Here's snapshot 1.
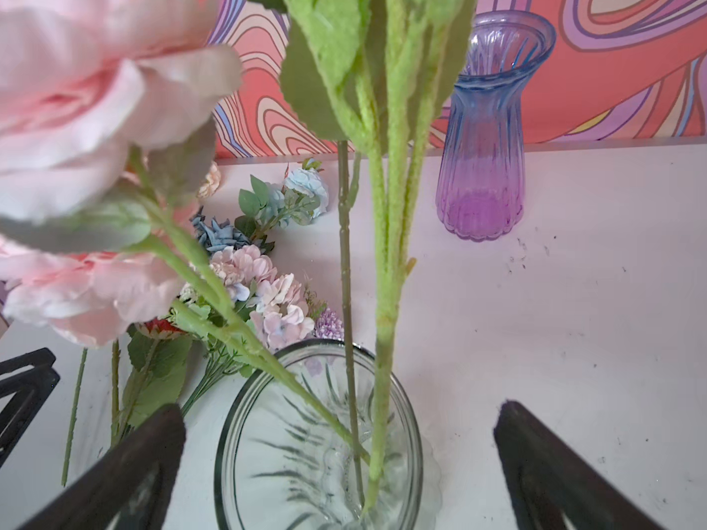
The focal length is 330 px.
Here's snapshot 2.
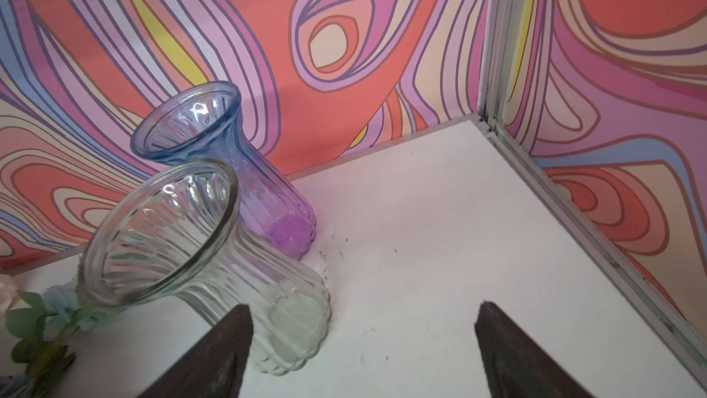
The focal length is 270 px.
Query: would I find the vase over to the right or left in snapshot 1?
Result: right
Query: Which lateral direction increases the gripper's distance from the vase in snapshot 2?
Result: right
